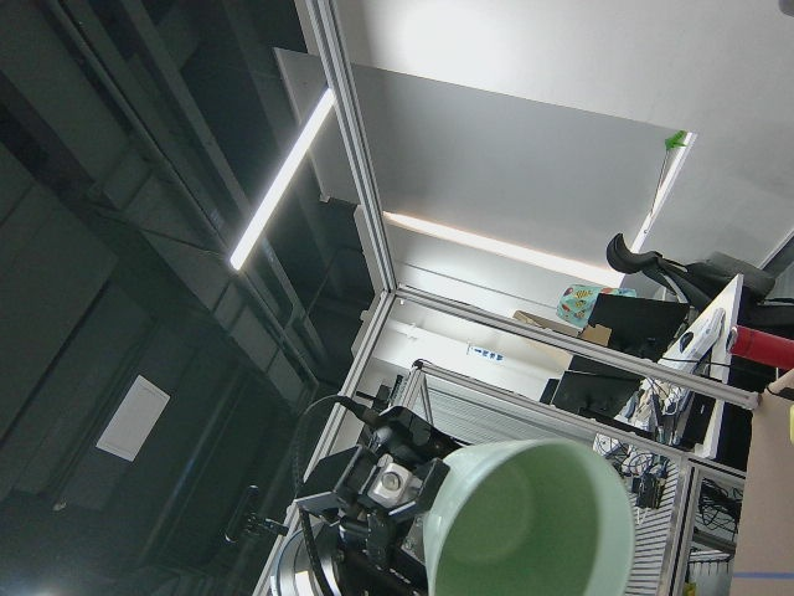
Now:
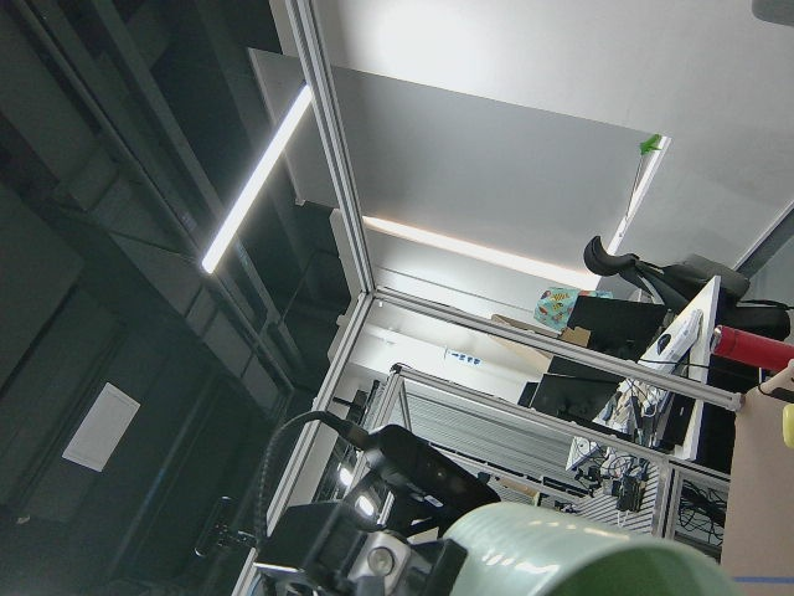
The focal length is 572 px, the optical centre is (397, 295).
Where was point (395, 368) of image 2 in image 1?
[416, 364]
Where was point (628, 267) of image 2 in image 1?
[651, 265]
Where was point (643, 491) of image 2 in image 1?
[662, 488]
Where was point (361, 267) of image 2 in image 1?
[383, 265]
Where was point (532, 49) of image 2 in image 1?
[556, 46]
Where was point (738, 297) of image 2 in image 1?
[763, 295]
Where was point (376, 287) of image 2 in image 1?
[398, 285]
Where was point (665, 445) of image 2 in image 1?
[685, 443]
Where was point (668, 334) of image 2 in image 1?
[690, 332]
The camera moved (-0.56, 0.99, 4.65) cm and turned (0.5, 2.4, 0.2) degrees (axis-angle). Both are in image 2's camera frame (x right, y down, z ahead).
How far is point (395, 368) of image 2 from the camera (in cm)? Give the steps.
Same point in image 1: (416, 364)
Lens distortion: small
Without the rotation = (416, 364) rotated by (-0.5, -2.4, -0.2) degrees = (392, 369)
Disparity in x = 392 - 395 = -3 px, too small to triangulate
Estimated depth ~ 209.5 cm
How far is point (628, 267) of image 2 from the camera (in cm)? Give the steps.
Same point in image 1: (651, 265)
Lens distortion: small
Without the rotation = (651, 265) rotated by (-0.5, -2.4, -0.2) degrees = (623, 270)
Disparity in x = 623 - 628 = -5 px, too small to triangulate
Estimated depth ~ 266.3 cm
